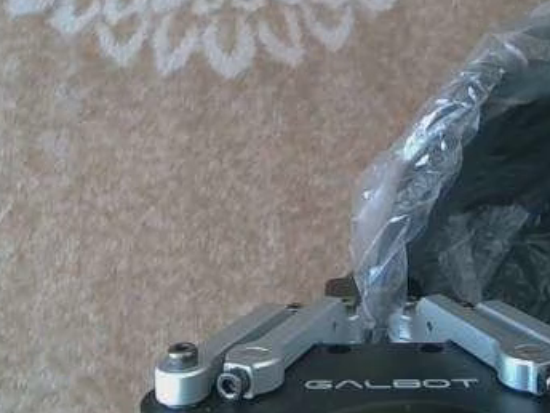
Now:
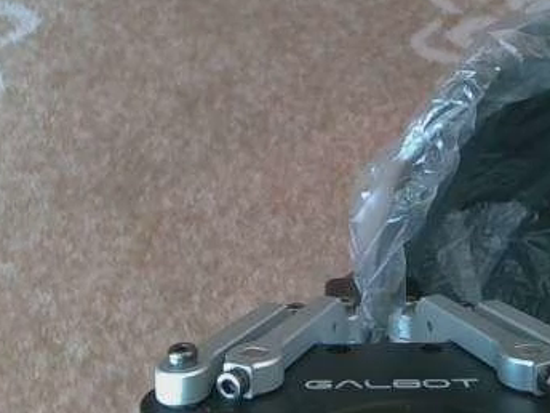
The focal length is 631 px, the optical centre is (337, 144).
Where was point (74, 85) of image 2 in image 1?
out of view
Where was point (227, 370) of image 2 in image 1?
moved
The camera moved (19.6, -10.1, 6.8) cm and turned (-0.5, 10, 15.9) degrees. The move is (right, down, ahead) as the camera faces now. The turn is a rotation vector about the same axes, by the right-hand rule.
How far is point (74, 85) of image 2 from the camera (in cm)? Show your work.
In image 1: out of view, so can't triangulate
Depth ≈ 47.1 cm
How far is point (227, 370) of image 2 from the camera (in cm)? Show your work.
In image 1: it moved, so can't triangulate
Depth ≈ 14.4 cm
